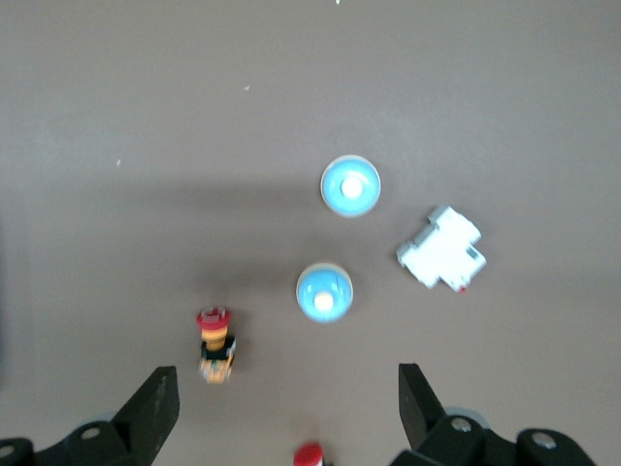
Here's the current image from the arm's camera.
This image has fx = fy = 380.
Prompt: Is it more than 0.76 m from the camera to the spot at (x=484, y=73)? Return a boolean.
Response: False

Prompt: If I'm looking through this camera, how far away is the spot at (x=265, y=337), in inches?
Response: Roughly 17.5 in.

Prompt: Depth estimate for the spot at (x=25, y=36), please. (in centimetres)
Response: Roughly 40.4 cm.

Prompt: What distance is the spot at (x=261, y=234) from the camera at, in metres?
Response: Roughly 0.426 m.

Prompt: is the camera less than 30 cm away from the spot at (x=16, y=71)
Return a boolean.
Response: False

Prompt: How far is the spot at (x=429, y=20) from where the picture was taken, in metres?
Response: Roughly 0.380 m.

